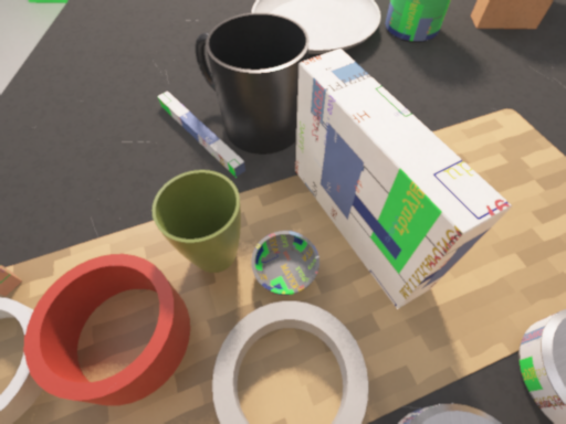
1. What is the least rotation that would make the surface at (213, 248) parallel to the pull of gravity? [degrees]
5
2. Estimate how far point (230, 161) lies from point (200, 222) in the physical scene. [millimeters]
79
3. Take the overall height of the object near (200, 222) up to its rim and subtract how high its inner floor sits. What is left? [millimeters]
74
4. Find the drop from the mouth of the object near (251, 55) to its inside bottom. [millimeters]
93
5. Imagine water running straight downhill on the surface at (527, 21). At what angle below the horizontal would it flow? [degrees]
90
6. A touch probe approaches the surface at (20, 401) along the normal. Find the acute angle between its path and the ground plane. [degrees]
0
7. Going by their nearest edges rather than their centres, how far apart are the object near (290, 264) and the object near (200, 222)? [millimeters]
13
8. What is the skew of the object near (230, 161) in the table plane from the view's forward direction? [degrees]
41
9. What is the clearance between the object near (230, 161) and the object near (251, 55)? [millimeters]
12
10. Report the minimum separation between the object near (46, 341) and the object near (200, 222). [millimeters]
18
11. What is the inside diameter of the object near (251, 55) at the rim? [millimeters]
86
